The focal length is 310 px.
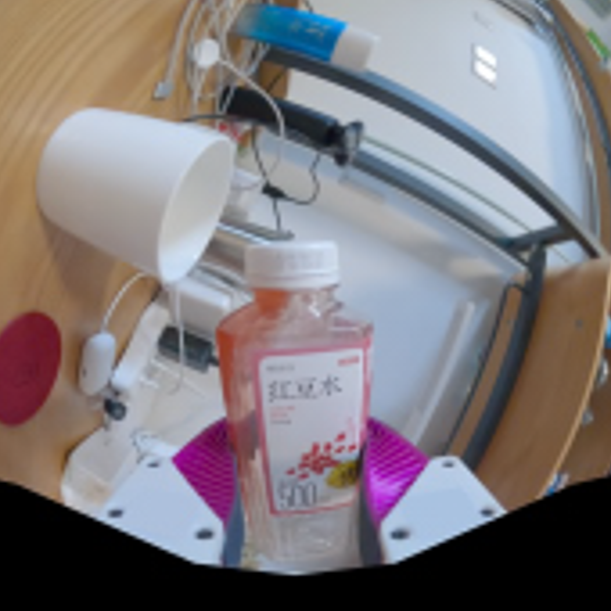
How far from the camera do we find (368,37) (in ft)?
0.59

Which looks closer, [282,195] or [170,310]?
[170,310]

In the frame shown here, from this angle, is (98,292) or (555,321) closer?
(98,292)

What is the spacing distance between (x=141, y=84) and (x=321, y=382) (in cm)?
20.5

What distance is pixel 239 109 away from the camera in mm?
273

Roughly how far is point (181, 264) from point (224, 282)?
17.3cm

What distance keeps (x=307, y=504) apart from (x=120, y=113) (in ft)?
0.65

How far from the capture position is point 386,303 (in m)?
0.48

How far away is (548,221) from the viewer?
0.53m

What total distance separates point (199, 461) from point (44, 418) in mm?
184

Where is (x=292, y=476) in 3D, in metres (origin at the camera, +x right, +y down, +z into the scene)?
(-0.004, 0.066, 0.108)

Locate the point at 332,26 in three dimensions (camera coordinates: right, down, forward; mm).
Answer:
(24, -223, 176)

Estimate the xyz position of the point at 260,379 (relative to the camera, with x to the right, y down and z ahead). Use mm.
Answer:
(-15, 24, 101)

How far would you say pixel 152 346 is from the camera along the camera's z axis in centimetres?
32.2

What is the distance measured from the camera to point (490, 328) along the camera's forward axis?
0.50m

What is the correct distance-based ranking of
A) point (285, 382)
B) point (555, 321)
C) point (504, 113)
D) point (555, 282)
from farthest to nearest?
point (504, 113) > point (555, 282) > point (555, 321) > point (285, 382)

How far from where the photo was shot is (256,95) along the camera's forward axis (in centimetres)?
26.3

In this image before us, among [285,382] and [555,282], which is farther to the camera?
[555,282]

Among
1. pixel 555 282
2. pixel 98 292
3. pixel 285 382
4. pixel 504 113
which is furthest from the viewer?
pixel 504 113

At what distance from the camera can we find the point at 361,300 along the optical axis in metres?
0.47

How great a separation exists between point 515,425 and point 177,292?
462 millimetres

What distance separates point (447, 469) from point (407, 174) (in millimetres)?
446

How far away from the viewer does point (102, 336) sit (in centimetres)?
23.0
